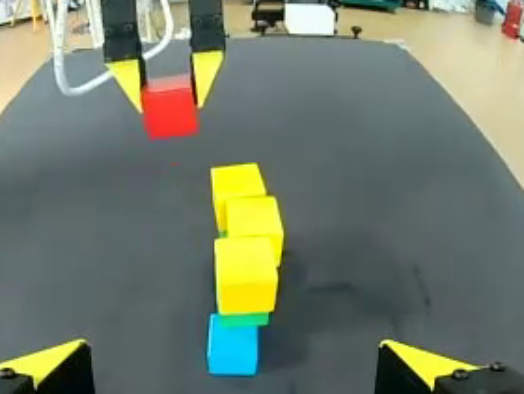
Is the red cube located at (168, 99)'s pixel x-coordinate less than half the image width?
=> yes
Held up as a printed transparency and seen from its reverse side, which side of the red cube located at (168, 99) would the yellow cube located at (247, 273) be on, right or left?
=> left
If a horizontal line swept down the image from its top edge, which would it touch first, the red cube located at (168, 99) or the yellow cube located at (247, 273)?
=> the red cube
